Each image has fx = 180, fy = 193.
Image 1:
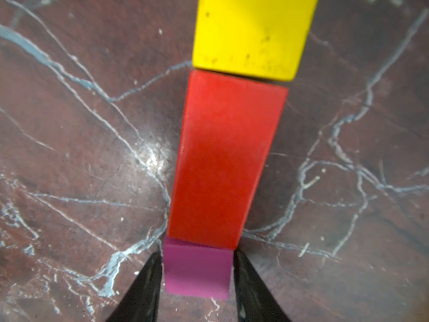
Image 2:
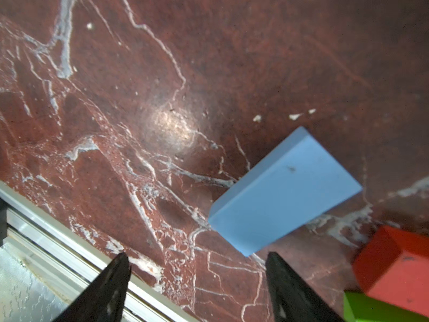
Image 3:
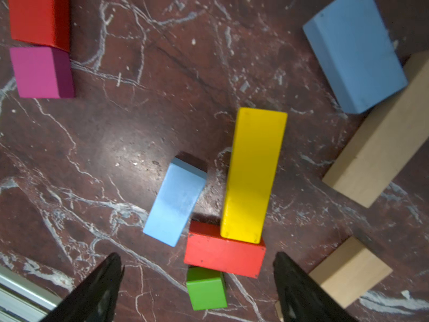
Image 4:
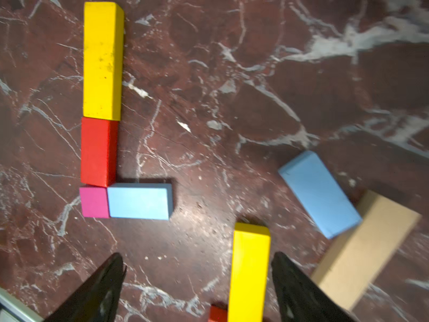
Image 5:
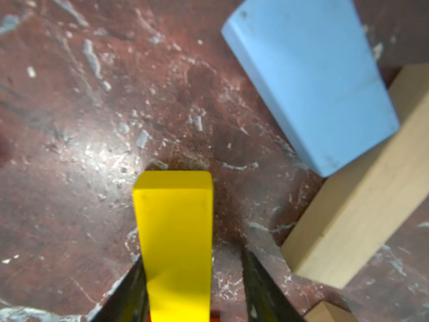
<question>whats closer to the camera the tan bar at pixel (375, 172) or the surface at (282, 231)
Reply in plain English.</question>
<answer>The tan bar at pixel (375, 172) is nearer.</answer>
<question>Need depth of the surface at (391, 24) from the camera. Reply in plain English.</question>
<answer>Its depth is about 7.0 cm.</answer>
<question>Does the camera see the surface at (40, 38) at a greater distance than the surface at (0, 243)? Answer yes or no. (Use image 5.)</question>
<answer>No.</answer>
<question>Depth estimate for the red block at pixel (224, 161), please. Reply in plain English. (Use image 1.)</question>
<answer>Approximately 6.1 cm.</answer>
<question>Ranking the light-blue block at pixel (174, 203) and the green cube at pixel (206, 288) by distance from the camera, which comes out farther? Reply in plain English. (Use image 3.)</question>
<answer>The more distant is the green cube.</answer>
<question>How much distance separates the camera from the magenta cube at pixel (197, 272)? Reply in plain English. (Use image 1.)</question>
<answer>I'd say 8.1 cm.</answer>
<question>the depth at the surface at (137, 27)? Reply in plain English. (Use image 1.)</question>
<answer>Somewhere near 6.0 cm.</answer>
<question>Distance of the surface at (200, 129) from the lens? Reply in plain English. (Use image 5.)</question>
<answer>Estimated at 7.4 cm.</answer>
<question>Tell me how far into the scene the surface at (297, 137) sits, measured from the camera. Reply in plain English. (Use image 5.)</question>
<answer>Roughly 6.5 cm from the viewpoint.</answer>
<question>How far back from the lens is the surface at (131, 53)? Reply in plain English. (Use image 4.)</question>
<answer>15.8 cm from the camera.</answer>
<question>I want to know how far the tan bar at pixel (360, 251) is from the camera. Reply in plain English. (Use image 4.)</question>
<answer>Its depth is about 15.5 cm.</answer>
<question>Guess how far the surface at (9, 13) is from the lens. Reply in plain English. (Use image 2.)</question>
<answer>Depth: 8.6 cm.</answer>
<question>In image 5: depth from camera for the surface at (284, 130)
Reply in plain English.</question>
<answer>I'd estimate 7.2 cm.</answer>
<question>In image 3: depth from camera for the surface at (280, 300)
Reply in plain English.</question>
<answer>Roughly 9.2 cm.</answer>
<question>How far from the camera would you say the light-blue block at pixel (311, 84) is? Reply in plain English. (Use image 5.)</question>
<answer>Somewhere near 5.8 cm.</answer>
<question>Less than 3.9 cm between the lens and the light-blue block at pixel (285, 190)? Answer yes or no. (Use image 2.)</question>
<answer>No.</answer>
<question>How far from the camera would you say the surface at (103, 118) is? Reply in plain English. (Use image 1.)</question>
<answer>About 7.1 cm from the camera.</answer>
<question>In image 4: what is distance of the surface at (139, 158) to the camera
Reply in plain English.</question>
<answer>It's roughly 17.3 cm from the lens.</answer>
